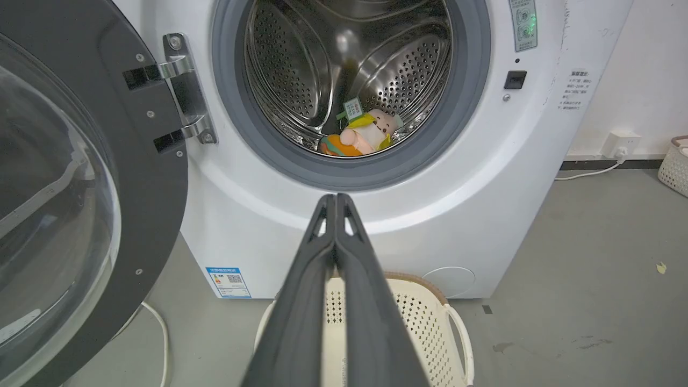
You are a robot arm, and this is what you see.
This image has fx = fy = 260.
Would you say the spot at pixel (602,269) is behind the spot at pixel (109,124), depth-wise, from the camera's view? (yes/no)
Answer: Yes
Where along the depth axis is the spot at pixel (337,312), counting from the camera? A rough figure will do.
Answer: 54 cm
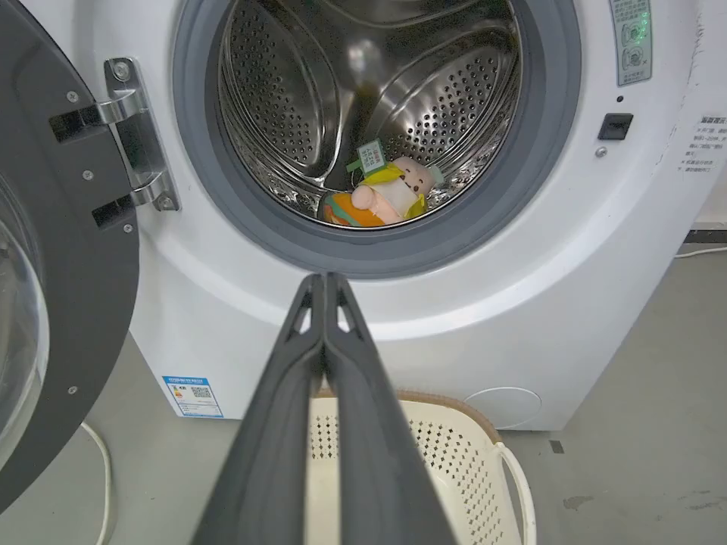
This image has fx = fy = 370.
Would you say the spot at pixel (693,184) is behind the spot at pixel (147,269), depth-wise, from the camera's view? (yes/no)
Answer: No
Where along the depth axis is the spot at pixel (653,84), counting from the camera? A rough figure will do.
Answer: 30 cm
